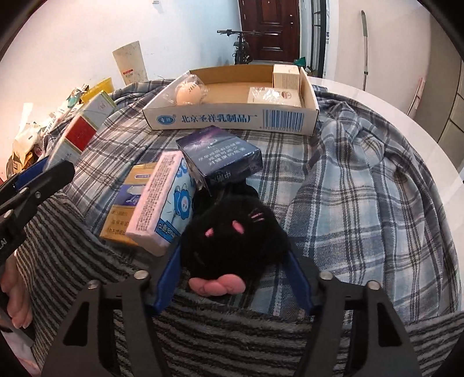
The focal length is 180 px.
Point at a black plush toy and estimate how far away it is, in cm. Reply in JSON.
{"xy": [234, 236], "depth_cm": 9.4}
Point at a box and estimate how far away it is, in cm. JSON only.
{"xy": [224, 108], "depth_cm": 19.6}
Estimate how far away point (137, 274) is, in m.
0.070
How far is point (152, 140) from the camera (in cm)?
23.1
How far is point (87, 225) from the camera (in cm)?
15.2
